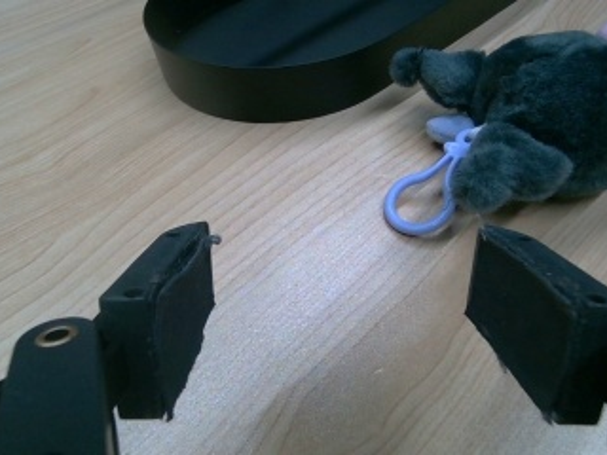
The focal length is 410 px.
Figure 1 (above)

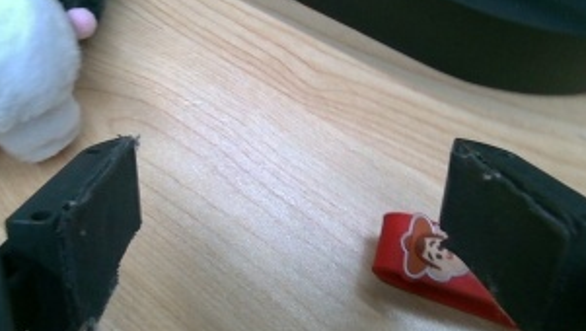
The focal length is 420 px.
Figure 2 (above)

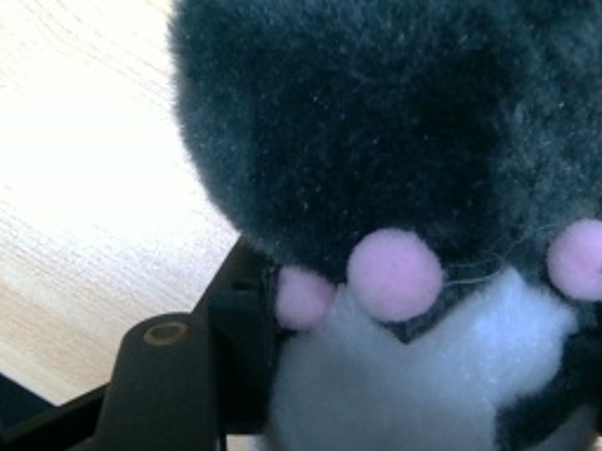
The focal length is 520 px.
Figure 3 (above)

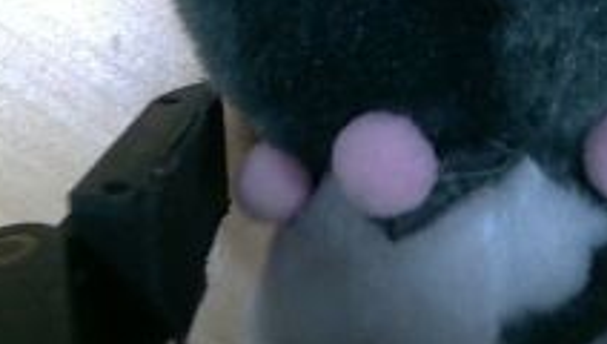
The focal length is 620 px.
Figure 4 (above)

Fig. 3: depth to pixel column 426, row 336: 2.8 inches
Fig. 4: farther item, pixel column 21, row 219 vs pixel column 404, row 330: Pixel column 21, row 219
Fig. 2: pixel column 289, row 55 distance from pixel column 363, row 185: 2.4 inches
